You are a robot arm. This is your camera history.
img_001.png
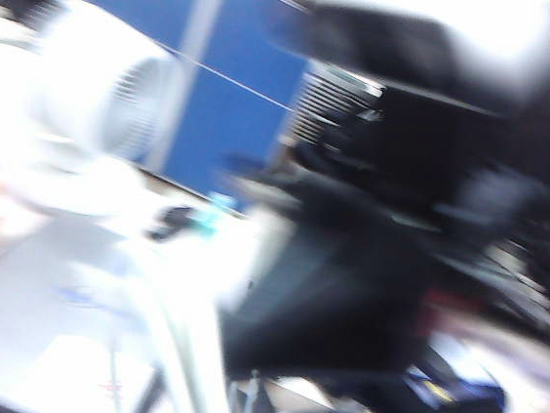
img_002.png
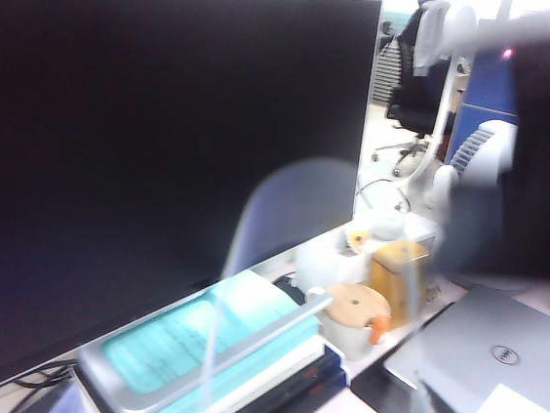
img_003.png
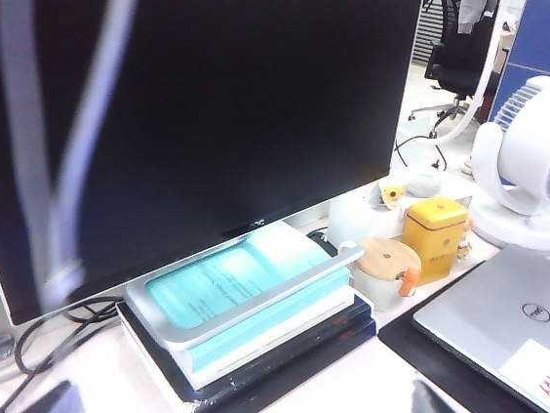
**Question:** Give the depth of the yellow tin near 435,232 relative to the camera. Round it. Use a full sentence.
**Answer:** The yellow tin near 435,232 lies at roughly 0.7 m from the camera.

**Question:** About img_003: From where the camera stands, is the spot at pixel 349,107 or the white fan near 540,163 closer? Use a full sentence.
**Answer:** Comparing the spot at pixel 349,107 with the white fan near 540,163, the nearer to the camera is the spot at pixel 349,107.

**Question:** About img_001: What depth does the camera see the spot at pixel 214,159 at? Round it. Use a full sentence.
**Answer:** Relative to the camera, the spot at pixel 214,159 sits at a depth of 2.7 m.

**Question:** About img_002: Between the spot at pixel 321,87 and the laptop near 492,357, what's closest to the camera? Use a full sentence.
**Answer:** Out of the spot at pixel 321,87 and the laptop near 492,357, closest to the camera is the spot at pixel 321,87.

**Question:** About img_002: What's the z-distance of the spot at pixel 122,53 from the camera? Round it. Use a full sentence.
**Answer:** The distance from the camera to the spot at pixel 122,53 is 0.4 m.

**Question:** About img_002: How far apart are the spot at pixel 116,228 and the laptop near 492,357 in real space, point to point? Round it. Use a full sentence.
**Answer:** Going straight from the spot at pixel 116,228 to the laptop near 492,357 covers 0.6 m.

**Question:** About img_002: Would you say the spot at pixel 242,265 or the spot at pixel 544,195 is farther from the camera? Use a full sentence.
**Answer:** Of the two, the spot at pixel 242,265 and the spot at pixel 544,195, the farther is the spot at pixel 242,265.

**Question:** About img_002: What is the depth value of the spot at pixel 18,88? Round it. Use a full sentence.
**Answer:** The depth of the spot at pixel 18,88 is 0.3 m.

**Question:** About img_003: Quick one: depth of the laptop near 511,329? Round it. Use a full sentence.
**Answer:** From the lens, the laptop near 511,329 is about 0.6 m away.

